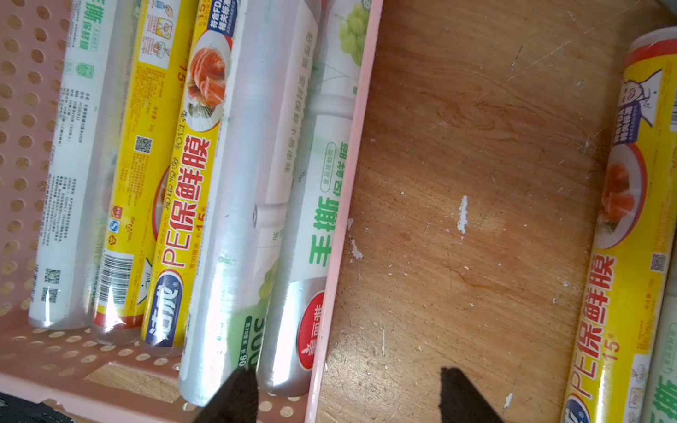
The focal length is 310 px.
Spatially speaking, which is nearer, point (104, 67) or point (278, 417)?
point (278, 417)

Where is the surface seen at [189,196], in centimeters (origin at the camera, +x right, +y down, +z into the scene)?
(-10.9, -1.0, 23.5)

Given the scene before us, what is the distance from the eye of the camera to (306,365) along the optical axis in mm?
216

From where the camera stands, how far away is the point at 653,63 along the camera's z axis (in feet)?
0.624

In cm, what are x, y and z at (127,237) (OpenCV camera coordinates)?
(-15.8, 1.8, 24.3)

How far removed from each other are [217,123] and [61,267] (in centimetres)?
15.4

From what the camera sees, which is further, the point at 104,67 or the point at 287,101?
the point at 104,67

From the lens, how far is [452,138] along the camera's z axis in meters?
0.243

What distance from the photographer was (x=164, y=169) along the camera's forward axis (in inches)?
9.92

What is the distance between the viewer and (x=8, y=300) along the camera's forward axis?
24.5 centimetres

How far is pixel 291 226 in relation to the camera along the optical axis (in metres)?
0.211

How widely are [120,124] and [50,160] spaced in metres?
0.069

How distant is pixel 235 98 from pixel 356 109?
7.0 cm

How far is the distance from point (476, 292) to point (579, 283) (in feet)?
0.251

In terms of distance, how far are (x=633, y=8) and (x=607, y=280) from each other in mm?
192

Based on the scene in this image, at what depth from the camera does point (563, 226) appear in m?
0.230

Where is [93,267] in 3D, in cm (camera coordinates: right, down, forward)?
(-19.0, 4.1, 25.2)

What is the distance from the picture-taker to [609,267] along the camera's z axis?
0.197 meters

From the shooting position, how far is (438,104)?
0.803ft

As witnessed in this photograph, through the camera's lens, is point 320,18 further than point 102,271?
No

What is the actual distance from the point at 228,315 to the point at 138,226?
11.6cm
